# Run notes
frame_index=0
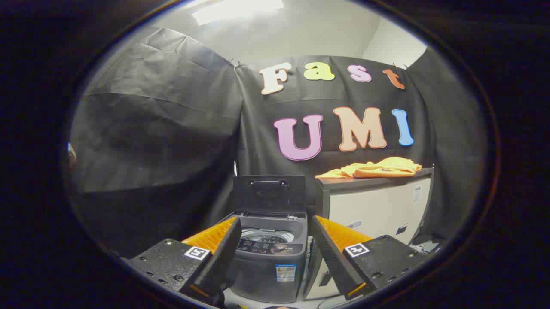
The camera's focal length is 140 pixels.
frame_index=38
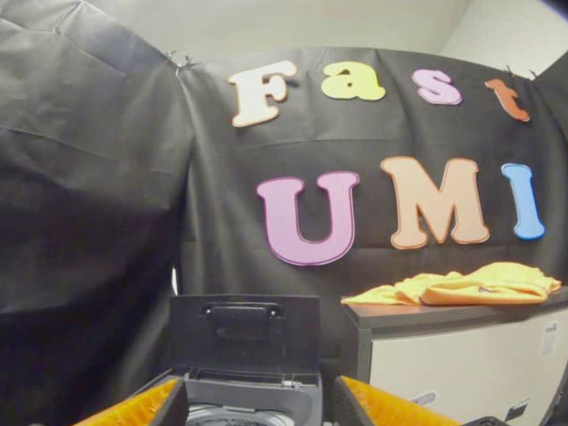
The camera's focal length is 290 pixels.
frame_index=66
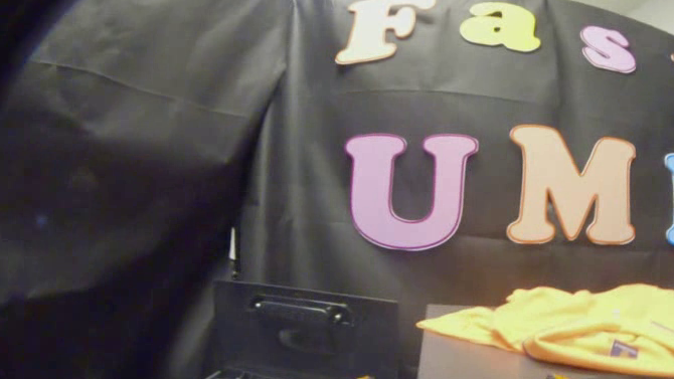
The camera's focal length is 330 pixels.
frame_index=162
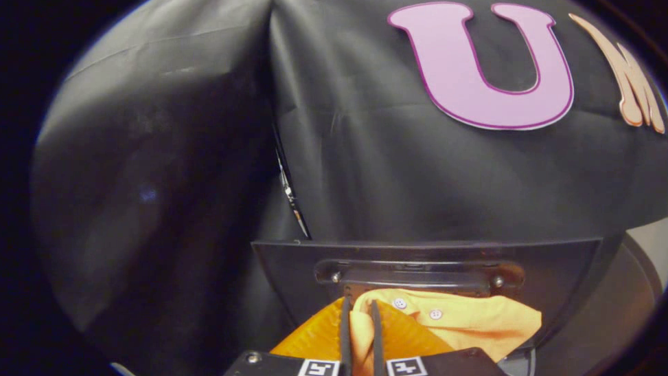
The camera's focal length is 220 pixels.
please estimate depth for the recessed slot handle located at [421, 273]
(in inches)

6.0

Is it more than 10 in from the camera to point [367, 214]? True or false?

True.

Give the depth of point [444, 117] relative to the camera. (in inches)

12.9

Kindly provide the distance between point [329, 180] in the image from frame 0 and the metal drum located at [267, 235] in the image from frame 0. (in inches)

19.1

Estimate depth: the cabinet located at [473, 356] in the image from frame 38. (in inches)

10.1

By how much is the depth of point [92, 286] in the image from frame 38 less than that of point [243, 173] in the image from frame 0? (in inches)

13.5

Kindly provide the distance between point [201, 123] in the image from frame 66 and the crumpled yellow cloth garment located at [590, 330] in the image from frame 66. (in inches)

28.8

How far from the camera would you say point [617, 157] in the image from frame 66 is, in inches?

22.9

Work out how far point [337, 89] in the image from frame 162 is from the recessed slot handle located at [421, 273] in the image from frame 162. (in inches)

14.1

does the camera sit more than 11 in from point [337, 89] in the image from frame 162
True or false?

True.

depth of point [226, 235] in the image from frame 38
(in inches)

35.0

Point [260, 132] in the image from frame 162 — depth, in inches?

14.3

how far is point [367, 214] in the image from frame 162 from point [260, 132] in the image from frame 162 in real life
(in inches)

10.3

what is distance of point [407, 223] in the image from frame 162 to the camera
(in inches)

15.8

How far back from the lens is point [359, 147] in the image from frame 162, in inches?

15.8

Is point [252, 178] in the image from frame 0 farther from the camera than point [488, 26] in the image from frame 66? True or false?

False.

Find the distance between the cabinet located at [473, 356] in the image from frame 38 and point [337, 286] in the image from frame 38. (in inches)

22.5

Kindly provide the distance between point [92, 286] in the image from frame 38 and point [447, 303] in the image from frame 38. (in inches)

25.7

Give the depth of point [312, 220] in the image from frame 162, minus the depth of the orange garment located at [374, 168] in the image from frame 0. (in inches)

4.8

